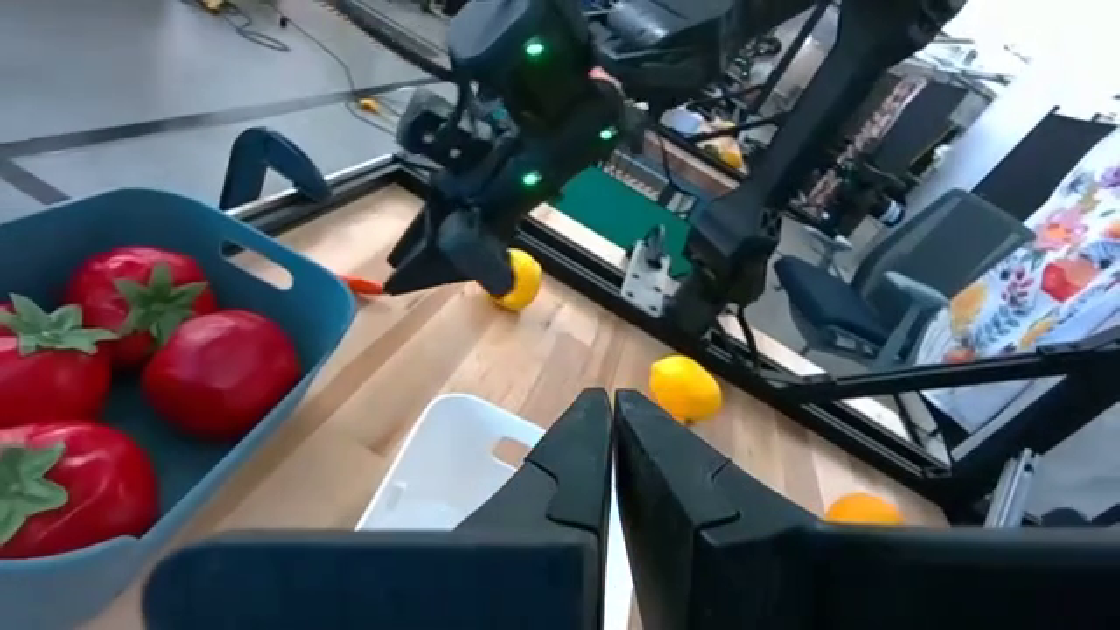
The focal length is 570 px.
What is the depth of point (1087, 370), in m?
0.55
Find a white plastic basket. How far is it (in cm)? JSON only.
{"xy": [445, 478], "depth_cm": 32.2}
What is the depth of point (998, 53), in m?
4.18
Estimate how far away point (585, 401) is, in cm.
9.9
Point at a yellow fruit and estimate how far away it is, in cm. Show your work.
Pixel: (683, 384)
Edges: (653, 364), (714, 414)
Size in pixels = √((714 − 653)² + (414 − 364)²) = 79 px
Actual size ≈ 7.2 cm
Depth = focal length × actual size ÷ size in pixels = 570 × 7.2 ÷ 79 = 51.9 cm
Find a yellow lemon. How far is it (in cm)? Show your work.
Pixel: (858, 508)
Edges: (828, 509), (896, 509)
Size in pixels = 896 − 828 = 68 px
Actual size ≈ 5.9 cm
Depth = focal length × actual size ÷ size in pixels = 570 × 5.9 ÷ 68 = 49.5 cm
